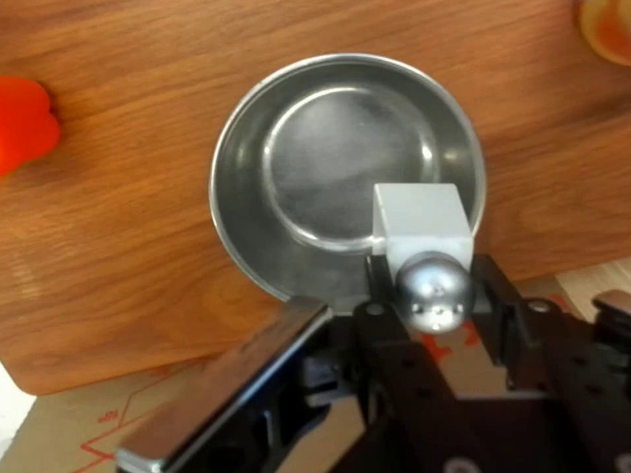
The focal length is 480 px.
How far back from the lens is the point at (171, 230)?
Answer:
280 millimeters
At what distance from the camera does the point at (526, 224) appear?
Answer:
263 millimeters
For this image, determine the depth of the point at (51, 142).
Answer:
249 millimeters
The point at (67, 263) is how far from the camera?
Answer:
293 millimeters
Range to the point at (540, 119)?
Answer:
240 millimeters
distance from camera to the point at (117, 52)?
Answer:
244 millimeters
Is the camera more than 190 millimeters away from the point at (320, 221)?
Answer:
yes
